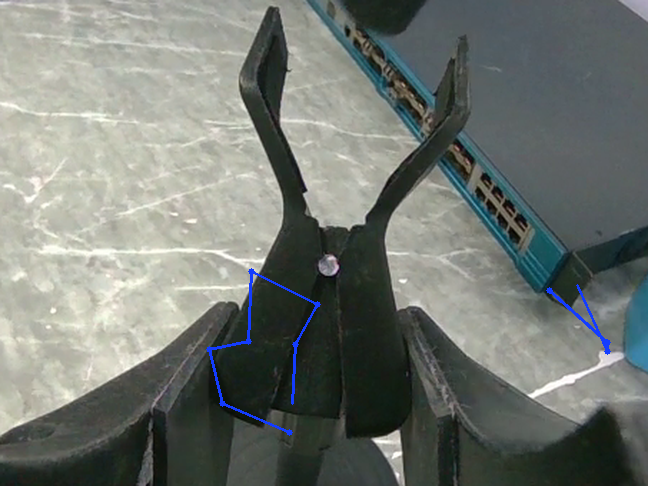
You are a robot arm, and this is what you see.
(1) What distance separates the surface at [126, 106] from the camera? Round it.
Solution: 48 centimeters
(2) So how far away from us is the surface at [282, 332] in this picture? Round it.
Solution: 12 centimeters
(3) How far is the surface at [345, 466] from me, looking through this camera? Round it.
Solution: 31 centimeters
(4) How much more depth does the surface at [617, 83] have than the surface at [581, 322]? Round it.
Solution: 12 centimeters
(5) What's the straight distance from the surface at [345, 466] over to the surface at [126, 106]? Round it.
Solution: 32 centimeters
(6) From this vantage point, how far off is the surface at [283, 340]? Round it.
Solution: 12 centimeters
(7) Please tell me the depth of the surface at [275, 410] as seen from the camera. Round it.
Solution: 13 centimeters
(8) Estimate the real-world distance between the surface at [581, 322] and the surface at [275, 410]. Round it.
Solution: 32 centimeters
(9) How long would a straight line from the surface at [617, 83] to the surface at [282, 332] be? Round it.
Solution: 49 centimeters
